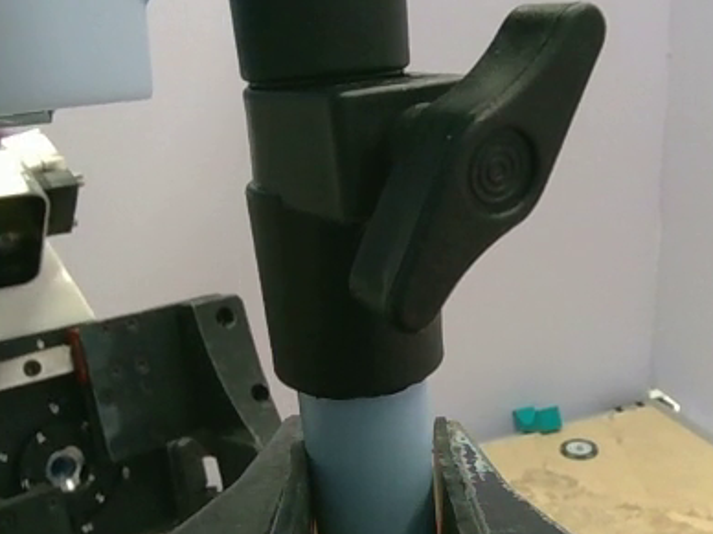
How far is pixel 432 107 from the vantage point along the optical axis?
8.7 cm

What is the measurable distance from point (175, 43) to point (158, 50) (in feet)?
0.053

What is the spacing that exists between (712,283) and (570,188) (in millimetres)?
185

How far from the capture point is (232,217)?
787 mm

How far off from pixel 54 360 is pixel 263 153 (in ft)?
0.682

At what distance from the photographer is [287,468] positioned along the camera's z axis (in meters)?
0.108

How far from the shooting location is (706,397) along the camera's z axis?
876 millimetres

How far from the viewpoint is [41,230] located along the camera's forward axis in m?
0.273

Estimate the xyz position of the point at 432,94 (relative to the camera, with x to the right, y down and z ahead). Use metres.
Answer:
(0.009, -0.019, 0.093)

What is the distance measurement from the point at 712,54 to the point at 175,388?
2.394ft

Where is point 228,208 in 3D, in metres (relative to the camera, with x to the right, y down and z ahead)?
(-0.122, -0.055, 0.785)

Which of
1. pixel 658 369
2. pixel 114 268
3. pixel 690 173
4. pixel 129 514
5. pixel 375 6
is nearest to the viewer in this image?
pixel 375 6

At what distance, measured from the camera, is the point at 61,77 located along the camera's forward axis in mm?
130

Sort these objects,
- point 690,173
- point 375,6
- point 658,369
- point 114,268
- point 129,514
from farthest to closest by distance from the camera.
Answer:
1. point 658,369
2. point 690,173
3. point 114,268
4. point 129,514
5. point 375,6

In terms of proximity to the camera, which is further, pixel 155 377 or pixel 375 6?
pixel 155 377

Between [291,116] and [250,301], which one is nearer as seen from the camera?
[291,116]

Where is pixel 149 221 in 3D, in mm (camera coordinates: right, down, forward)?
(-194, -41, 766)

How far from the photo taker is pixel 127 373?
0.934 feet

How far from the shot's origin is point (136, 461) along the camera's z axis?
0.943 ft

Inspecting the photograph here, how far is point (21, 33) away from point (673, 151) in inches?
34.57

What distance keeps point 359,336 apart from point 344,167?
0.021 meters

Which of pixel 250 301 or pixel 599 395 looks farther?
pixel 599 395

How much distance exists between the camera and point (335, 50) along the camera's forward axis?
3.67 inches
